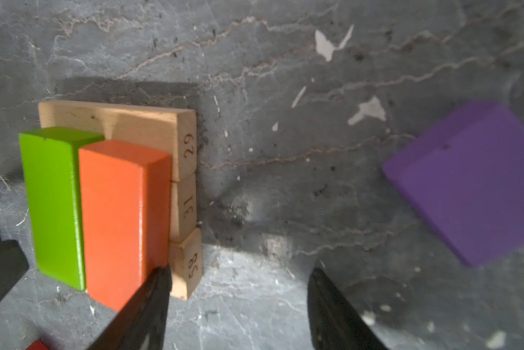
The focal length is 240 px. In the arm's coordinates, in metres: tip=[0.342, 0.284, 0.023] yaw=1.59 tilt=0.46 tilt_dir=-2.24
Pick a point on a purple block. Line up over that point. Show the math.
Purple block: at (488, 182)
Spot straight below the gripper: (245, 261)
Offset right in the image: about 0.068 m
Offset up in the image: about 0.046 m
Image right, in the arm's axes = (cos(yaw), sin(yaw)) = (cos(1.59), sin(1.59)) = (-0.019, 1.000)
Image up, in the arm's axes = (-sin(yaw), cos(yaw)) = (-1.000, -0.019)
Move = offset right * image right + offset up * image up = 0.068 * (-0.019, 1.000) + 0.046 * (-1.000, -0.019) = (-0.047, 0.067) m
New position = tip + move = (0.342, 0.284) + (-0.047, 0.067) = (0.295, 0.351) m
Distance to move = sqrt((-0.047)^2 + 0.067^2) = 0.082 m
Lined up before the move (within 0.02 m)? 0.082 >= 0.02, so no
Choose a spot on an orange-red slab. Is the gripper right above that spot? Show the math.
Orange-red slab: at (116, 216)
Spot straight below the gripper: (245, 261)
Offset right in the image: about -0.039 m
Offset up in the image: about 0.026 m
Image right, in the arm's axes = (cos(yaw), sin(yaw)) = (cos(1.59), sin(1.59)) = (-0.019, 1.000)
Image up, in the arm's axes = (-sin(yaw), cos(yaw)) = (-1.000, -0.019)
Move = offset right * image right + offset up * image up = -0.039 * (-0.019, 1.000) + 0.026 * (-1.000, -0.019) = (-0.025, -0.039) m
New position = tip + move = (0.342, 0.284) + (-0.025, -0.039) = (0.317, 0.245) m
Distance to move = sqrt((-0.025)^2 + (-0.039)^2) = 0.046 m
Lined up (within 0.02 m)? 0.046 >= 0.02, so no
